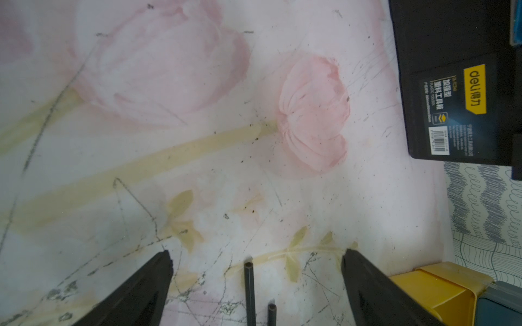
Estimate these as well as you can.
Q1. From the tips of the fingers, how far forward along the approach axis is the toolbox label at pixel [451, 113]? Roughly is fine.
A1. 0.18 m.

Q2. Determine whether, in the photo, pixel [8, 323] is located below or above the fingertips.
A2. Below.

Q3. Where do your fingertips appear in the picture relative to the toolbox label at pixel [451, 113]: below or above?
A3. Below.

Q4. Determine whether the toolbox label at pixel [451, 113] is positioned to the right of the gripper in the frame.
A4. Yes.

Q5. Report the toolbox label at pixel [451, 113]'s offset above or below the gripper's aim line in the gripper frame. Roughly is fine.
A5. 0.03 m up.

